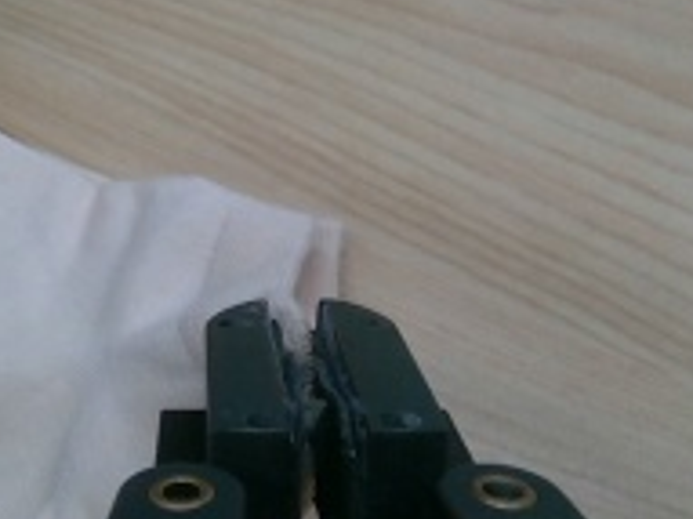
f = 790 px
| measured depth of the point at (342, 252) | 167 millimeters. |
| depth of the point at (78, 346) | 132 millimeters. |
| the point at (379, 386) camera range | 82 millimeters. |
